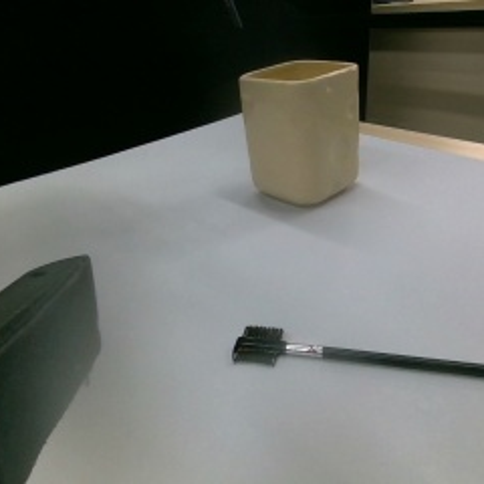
### Let's figure out how wide the cup is.
Edge to edge, the cup spans 9.7 cm.

### Please compare the cup and the small brush and say which is nearer to the camera.
Of the cup and the small brush, nearest the camera position is the small brush.

